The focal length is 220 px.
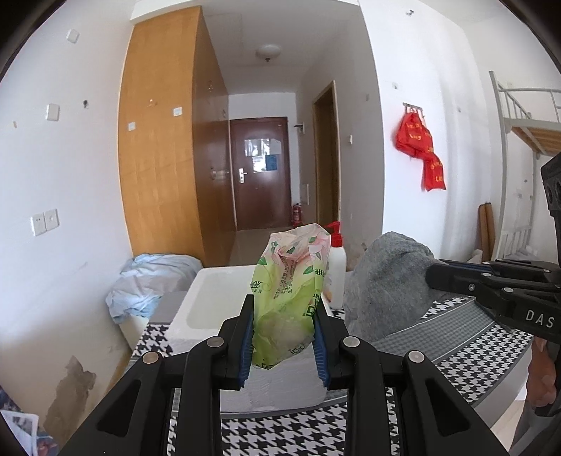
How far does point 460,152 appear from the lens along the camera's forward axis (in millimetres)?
1398

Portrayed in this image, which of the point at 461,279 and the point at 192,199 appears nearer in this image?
the point at 461,279

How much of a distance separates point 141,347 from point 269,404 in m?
0.29

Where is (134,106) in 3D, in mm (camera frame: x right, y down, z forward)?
(-1018, -879, 1100)

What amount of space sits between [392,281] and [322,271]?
0.09 m

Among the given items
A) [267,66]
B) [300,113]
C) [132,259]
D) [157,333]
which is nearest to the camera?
[157,333]

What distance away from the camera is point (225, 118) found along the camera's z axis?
9.696 ft

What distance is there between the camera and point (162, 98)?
1.13 m

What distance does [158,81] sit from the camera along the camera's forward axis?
1084mm

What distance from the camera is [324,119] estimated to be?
2.59 m

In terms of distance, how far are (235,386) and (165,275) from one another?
1.30 metres

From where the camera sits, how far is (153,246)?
1.38 metres

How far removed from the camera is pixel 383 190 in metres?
1.40

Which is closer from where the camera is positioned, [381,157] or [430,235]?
[381,157]

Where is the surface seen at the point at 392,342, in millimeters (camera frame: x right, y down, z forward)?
(214, 214, 334)

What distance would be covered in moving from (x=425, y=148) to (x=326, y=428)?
163.8cm

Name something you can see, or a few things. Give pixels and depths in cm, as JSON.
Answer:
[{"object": "bunched grey cloth", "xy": [383, 284], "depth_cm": 15.6}, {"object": "white foam box", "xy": [213, 302], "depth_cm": 29.7}]

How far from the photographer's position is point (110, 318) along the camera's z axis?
0.91m
